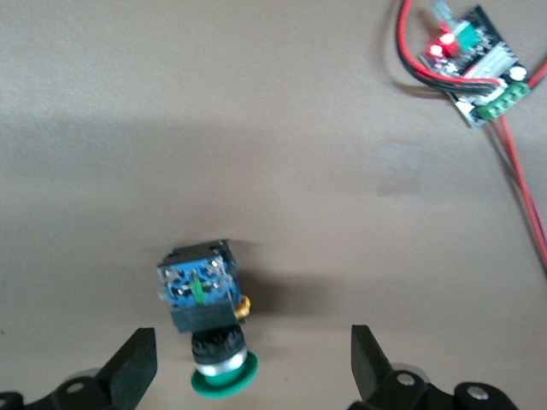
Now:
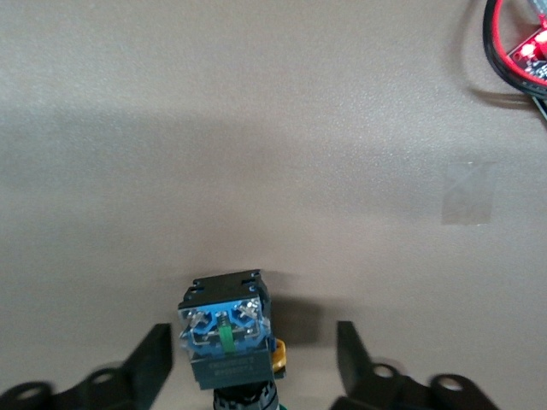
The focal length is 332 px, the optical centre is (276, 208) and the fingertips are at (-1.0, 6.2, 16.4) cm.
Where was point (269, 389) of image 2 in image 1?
[236, 334]
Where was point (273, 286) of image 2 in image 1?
[239, 254]
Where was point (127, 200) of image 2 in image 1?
[115, 184]
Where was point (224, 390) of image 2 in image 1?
[198, 335]
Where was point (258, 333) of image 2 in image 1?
[222, 286]
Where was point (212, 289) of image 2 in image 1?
[186, 254]
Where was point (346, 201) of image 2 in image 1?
[297, 180]
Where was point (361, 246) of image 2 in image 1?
[311, 217]
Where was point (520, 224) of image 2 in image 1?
[444, 195]
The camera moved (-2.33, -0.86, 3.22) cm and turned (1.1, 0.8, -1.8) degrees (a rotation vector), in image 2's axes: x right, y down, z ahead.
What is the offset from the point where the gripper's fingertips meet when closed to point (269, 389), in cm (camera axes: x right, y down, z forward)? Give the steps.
Match in image 1: (236, 334)
Lens distortion: small
Corrected for the turn = (236, 334) rotated by (-1.1, -0.8, 1.8) degrees = (227, 340)
Parallax in y = 340 − 389 = -49 px
Pixels from centre = 340 − 208 = 132 px
Depth = (focal length × move down − pixels from centre × move ahead) ÷ parallax = (332 × (-0.86) − 132 × 3.22) ÷ (-49) = (-285.52 − 425.04) ÷ (-49) = -710.56 ÷ (-49) = 14.5 cm
Right of the camera = (x − centre x) × depth ÷ focal length = (269 − 276) × 14.5 ÷ 332 = -0.3 cm
Down from the camera = (y − centre y) × depth ÷ focal length = (389 − 208) × 14.5 ÷ 332 = 7.9 cm
From the fingertips = (right, down, depth) − fingertips = (-0.3, 7.9, 14.5) − (-1.0, 6.2, 16.4) = (0.7, 1.7, -1.9) cm
Would closing now pinch that exact spot? maybe
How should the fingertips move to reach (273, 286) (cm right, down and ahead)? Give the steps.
Match in image 1: (239, 254)
Lens distortion: small
Corrected for the turn = (239, 254) rotated by (-1.1, -0.8, 1.8) degrees = (233, 259)
Parallax in x = 233 − 273 = -40 px
Pixels from centre = 233 − 276 = -43 px
Depth = (focal length × move right − pixels from centre × move ahead) ÷ parallax = (332 × (-2.33) − (-43) × 3.22) ÷ (-40) = (-773.56 − (-138.46)) ÷ (-40) = -635.1 ÷ (-40) = 15.9 cm
Right of the camera = (x − centre x) × depth ÷ focal length = (273 − 276) × 15.9 ÷ 332 = -0.1 cm
Down from the camera = (y − centre y) × depth ÷ focal length = (286 − 208) × 15.9 ÷ 332 = 3.7 cm
From the fingertips = (right, down, depth) − fingertips = (-0.1, 3.7, 15.9) − (-1.0, 6.2, 16.4) = (0.9, -2.5, -0.5) cm
Would closing now pinch that exact spot? no
